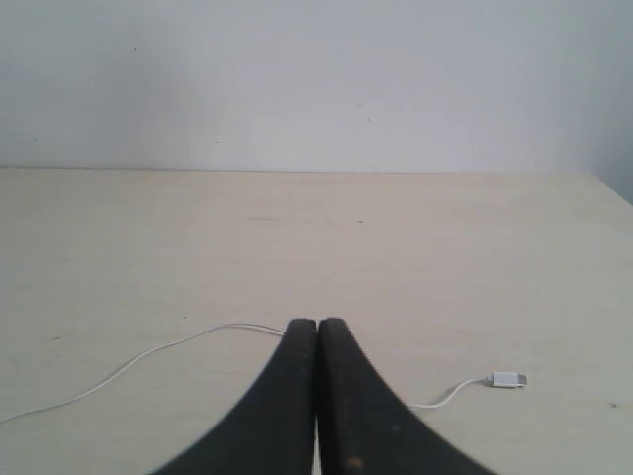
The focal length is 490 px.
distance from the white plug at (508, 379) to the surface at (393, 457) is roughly 34cm
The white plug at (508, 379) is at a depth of 37cm.
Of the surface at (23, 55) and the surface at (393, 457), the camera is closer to the surface at (393, 457).
